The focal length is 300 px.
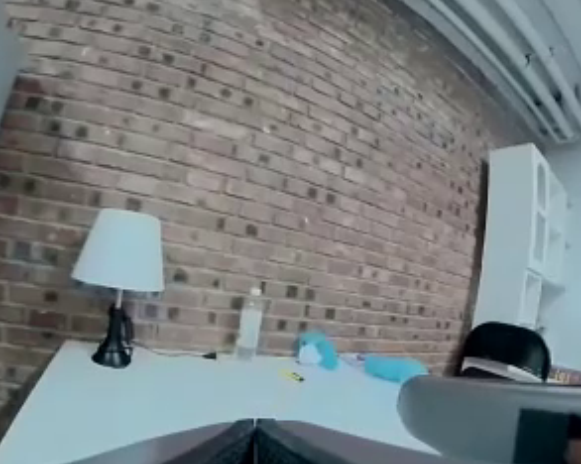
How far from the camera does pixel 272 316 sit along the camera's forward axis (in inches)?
36.14

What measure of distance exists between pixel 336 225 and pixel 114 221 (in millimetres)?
719

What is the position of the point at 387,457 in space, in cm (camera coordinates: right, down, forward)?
(2.9, 6.1, 6.8)

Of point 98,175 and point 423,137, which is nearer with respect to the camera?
point 98,175

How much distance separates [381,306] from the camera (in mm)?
1156

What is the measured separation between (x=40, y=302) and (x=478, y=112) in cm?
220.7

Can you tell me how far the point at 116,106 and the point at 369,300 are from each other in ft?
3.498

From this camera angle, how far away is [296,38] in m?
1.011

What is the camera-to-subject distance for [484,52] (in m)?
1.517

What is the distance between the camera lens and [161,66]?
779 millimetres

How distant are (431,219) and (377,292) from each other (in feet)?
1.487

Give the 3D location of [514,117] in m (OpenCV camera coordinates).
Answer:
(1.617, -0.849, 1.912)

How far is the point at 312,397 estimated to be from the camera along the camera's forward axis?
634 mm

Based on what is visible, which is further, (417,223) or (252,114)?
(417,223)

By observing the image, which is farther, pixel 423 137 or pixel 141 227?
pixel 423 137

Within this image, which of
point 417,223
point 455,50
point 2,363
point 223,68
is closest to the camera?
point 2,363

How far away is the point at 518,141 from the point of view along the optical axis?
1.914 meters

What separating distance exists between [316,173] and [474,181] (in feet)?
3.450

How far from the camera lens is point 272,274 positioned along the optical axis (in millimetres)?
924

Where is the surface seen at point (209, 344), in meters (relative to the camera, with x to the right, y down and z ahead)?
(-0.235, 0.327, 0.811)

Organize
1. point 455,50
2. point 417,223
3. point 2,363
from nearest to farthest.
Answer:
point 2,363
point 417,223
point 455,50

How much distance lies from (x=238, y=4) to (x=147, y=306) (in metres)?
1.022

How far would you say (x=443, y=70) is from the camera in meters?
1.458
